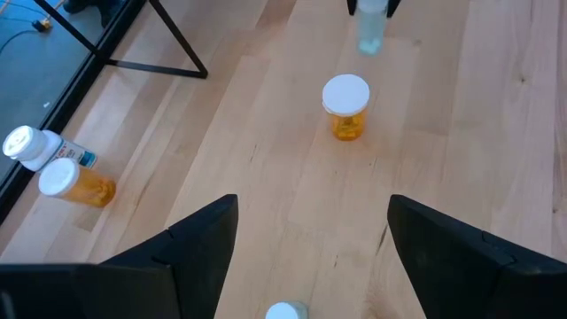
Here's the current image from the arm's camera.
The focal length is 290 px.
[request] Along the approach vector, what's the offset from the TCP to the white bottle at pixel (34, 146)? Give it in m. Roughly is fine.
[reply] 0.22 metres
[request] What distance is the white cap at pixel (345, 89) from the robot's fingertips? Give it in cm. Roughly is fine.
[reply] 20 centimetres
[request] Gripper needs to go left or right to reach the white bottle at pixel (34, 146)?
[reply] Left
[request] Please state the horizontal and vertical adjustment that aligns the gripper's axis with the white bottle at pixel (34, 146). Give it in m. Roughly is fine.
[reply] 0.30 metres to the left and 0.04 metres down
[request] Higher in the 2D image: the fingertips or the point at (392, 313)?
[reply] The fingertips
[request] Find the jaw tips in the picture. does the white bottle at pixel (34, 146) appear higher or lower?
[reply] Higher
